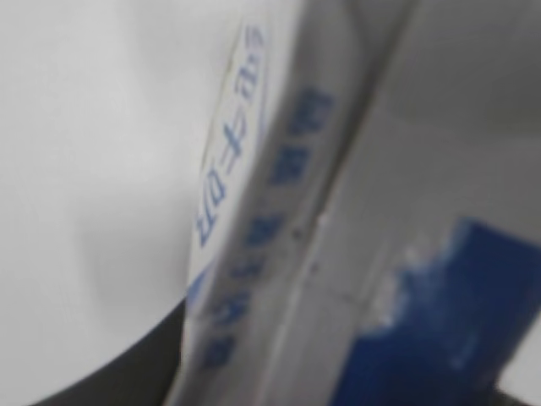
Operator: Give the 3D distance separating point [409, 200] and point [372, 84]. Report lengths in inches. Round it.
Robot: 2
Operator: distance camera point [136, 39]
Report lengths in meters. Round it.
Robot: 0.13
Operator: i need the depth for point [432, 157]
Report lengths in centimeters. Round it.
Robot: 15
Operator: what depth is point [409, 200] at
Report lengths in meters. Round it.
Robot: 0.16
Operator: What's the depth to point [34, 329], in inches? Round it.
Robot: 6
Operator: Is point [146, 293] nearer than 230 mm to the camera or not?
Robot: yes
